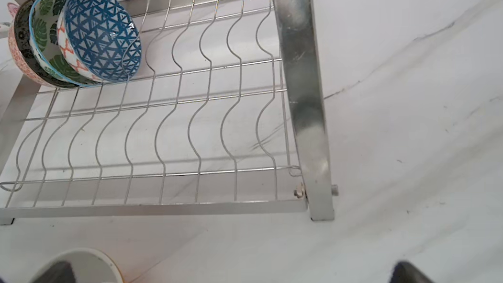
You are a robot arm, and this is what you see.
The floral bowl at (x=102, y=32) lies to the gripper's left.
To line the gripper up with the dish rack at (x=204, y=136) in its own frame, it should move 2.6 centimeters left and 12.5 centimeters down.
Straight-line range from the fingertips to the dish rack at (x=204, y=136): 29.0 centimeters.
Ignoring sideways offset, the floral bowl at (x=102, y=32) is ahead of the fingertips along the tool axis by 33.6 centimeters.
